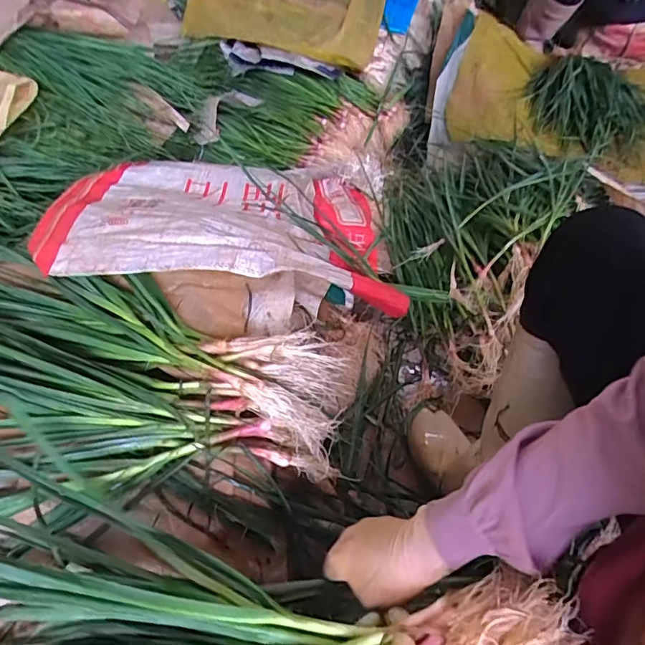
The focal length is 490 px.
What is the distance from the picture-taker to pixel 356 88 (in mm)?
1334

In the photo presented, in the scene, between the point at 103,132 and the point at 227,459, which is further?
the point at 103,132

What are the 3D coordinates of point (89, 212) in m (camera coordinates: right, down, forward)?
(-0.366, -0.173, 0.776)

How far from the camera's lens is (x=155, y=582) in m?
0.42

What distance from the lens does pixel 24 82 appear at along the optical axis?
3.491 feet

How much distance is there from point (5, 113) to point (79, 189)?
36.7 centimetres

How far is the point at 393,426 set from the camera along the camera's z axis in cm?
81.4

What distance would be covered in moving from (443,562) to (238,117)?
1.19 metres

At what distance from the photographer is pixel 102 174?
936 mm

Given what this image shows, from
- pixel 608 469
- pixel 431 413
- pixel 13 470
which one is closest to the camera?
pixel 608 469

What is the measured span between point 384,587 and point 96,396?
0.37 metres

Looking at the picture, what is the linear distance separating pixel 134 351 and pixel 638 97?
1.49m

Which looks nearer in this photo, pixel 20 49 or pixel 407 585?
pixel 407 585

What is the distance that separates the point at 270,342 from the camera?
1.949ft

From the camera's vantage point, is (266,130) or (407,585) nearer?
(407,585)

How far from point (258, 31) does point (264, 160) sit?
441 millimetres

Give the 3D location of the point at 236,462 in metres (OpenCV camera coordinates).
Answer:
(-0.100, 0.162, 0.571)

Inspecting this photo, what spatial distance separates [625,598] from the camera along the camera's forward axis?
37.4 cm

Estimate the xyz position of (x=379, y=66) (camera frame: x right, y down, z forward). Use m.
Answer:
(0.159, -0.716, 1.378)

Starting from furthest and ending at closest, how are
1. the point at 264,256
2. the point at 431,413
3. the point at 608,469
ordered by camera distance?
the point at 431,413 > the point at 264,256 > the point at 608,469

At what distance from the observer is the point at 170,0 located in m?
1.51

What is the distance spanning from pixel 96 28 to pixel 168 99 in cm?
22.4

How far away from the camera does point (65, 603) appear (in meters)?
0.40
